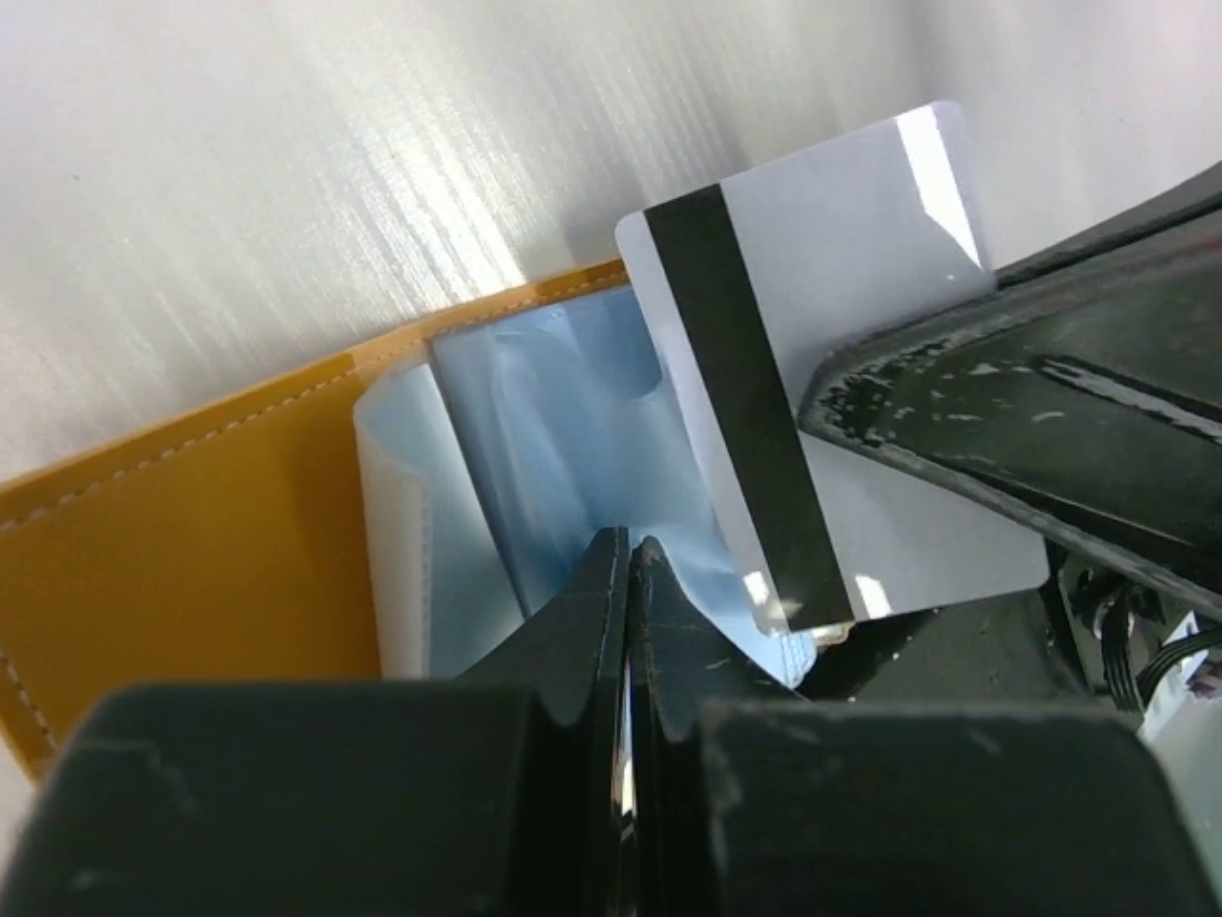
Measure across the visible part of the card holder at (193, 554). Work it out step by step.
Real size ≈ 5.4 cm
Opposite edges: (264, 382), (379, 671)
Size in pixels = sqrt((379 - 264)^2 + (671 - 382)^2) = 311 px
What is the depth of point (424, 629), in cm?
12.4
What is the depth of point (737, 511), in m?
0.13
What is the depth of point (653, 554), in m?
0.13
